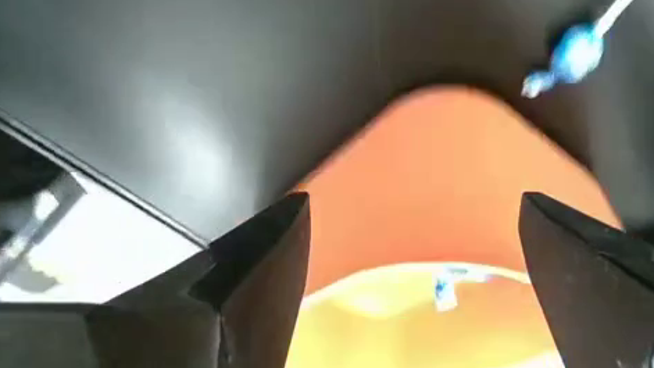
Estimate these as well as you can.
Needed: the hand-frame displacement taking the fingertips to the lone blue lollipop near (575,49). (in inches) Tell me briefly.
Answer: 3 in right, 1 in up and 5 in forward to get there.
